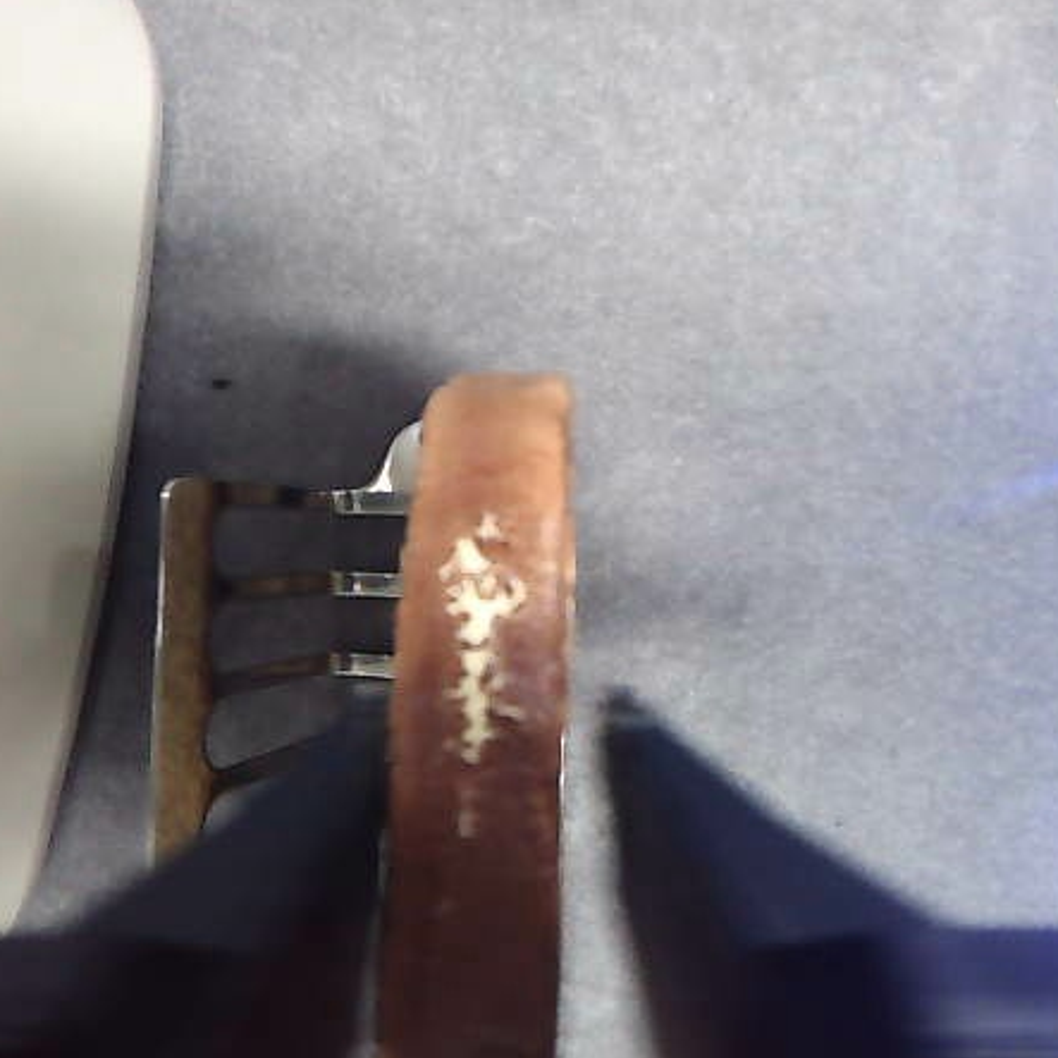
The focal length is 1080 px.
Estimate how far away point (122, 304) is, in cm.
23.7
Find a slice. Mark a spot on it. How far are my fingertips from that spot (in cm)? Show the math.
Where the fingertips would meet: at (497, 724), depth ~ 13.3 cm
Slice: at (488, 562), depth ~ 10.7 cm
Ahead = object depth - fingertip depth = 10.7 - 13.3 = -2.6 cm
Right of the fingertips ~ -0.1 cm
Down from the fingertips ~ -2.1 cm
Total distance = sqrt(ahead**2 + right**2 + down**2) = sqrt((-2.6)**2 + (-0.1)**2 + (-2.1)**2) = 3.3 cm
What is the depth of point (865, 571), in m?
0.23
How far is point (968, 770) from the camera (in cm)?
23.2
